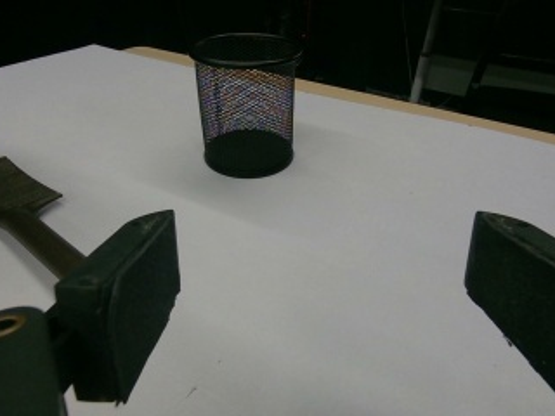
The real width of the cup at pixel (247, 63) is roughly 7.4 cm.
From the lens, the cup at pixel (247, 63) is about 26.3 cm away.
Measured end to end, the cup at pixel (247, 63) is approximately 12.5 cm.
